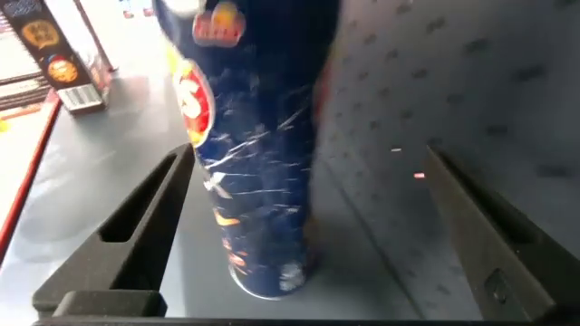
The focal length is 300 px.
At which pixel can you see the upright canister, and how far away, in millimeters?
[258, 181], 124 millimeters

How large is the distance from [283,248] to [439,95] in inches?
4.63

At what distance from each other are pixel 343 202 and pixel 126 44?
506 mm

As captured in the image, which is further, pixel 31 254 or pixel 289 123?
pixel 31 254

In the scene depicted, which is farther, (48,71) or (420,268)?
(48,71)

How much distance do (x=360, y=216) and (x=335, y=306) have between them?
0.087 m

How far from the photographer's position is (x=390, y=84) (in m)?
0.198

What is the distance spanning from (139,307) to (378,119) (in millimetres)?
199

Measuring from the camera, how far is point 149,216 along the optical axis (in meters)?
0.083

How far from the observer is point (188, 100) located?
0.103 meters

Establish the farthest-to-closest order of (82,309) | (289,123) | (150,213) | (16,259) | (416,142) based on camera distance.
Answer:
(16,259) → (416,142) → (289,123) → (150,213) → (82,309)

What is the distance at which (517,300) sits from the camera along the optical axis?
0.235 feet

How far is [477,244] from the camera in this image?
0.087 m

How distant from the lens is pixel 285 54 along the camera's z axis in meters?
0.088

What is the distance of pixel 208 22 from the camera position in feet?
0.265

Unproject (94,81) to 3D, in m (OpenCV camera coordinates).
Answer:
(-0.248, -0.104, 0.375)

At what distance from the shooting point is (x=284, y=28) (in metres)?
0.083

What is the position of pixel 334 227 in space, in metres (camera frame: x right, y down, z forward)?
(0.043, 0.061, 0.275)
